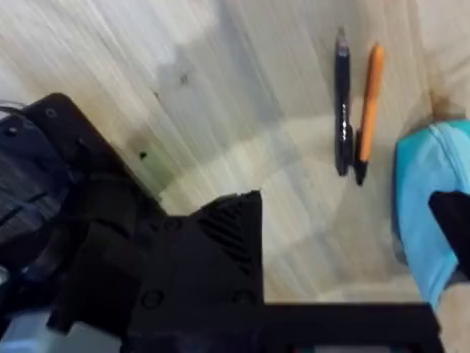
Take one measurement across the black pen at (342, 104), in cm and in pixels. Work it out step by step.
Actual size ≈ 14.3 cm
Opposite edges: (339, 29), (345, 174)
Size in the image = √((345 − 339)² + (174 − 29)²) = 145 px
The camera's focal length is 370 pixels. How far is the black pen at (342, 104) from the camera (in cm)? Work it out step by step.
Distance = focal length × actual size / size in the image = 370 × 14.3 / 145 = 36.5 cm
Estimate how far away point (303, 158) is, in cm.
37.1
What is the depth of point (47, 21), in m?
0.263
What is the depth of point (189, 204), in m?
0.379
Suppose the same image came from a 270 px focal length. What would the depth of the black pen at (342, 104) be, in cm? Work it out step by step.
Distance = focal length × actual size / size in the image = 270 × 14.3 / 145 = 26.6 cm
